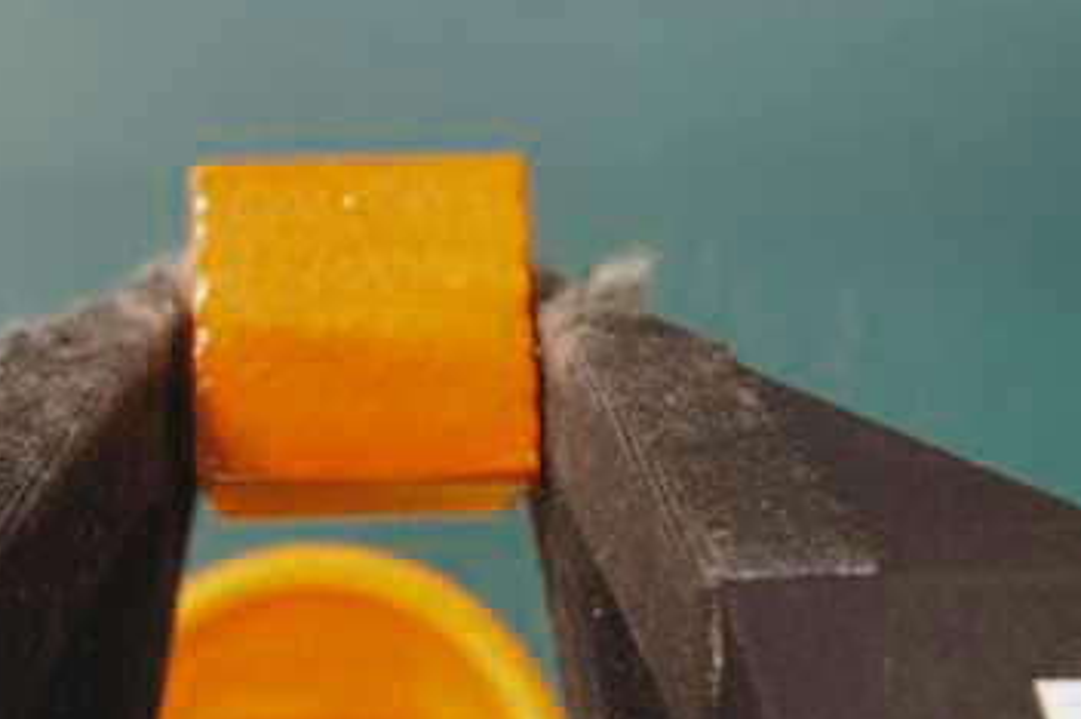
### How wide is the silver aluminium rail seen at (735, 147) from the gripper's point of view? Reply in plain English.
I don't see any silver aluminium rail in this image.

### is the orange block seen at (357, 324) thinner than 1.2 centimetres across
no

